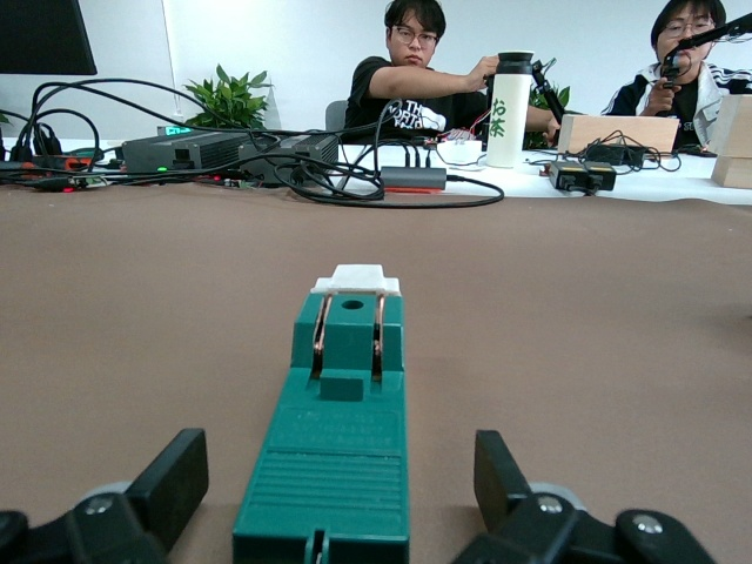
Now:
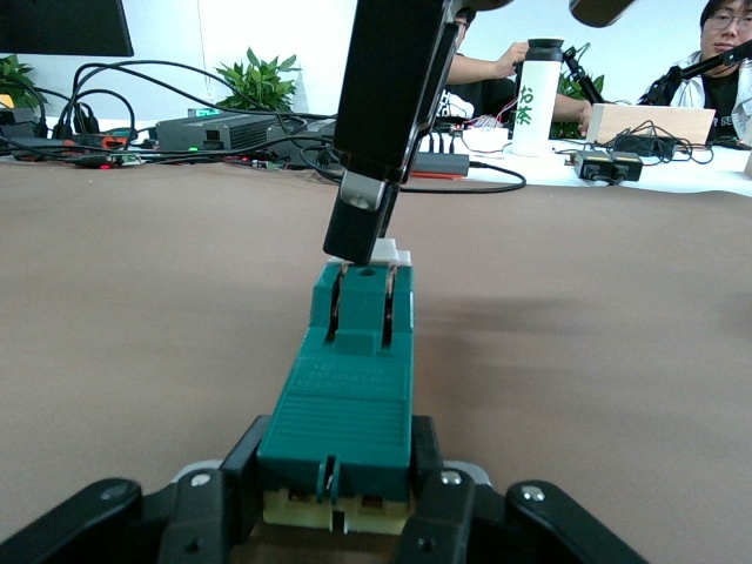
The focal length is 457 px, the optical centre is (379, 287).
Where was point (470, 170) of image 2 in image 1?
[447, 184]
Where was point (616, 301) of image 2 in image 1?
[607, 318]
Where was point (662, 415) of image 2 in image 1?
[670, 445]
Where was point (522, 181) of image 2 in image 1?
[500, 194]
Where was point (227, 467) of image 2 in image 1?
on the gripper
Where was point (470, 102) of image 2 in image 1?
[442, 115]
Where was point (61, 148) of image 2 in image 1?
[20, 171]
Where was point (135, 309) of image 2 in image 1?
[97, 349]
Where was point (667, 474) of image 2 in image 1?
[687, 515]
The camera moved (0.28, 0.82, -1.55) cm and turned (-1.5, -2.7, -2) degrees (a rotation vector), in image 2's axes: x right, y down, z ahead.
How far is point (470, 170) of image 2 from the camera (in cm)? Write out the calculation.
In image 1: (447, 184)
Lens distortion: small
Corrected for the turn = (447, 184) rotated by (1.5, 2.7, 2) degrees = (474, 173)
Shift in x = 474 - 470 = 4 px, too small to triangulate
Estimated depth ≈ 68.8 cm
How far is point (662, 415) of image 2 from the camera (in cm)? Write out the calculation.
In image 1: (670, 445)
Lens distortion: small
Corrected for the turn = (670, 445) rotated by (1.5, 2.7, 2) degrees = (693, 447)
Shift in y = 447 - 415 = 32 px
Pixels from centre = 447 - 287 = 160 px
Depth = (focal length · move down - pixels from centre · move ahead) / shift = (457 · 0.82 - 160 · (-1.55)) / 32 = (374.74 - (-248)) / 32 = 622.74 / 32 = 19.5 cm
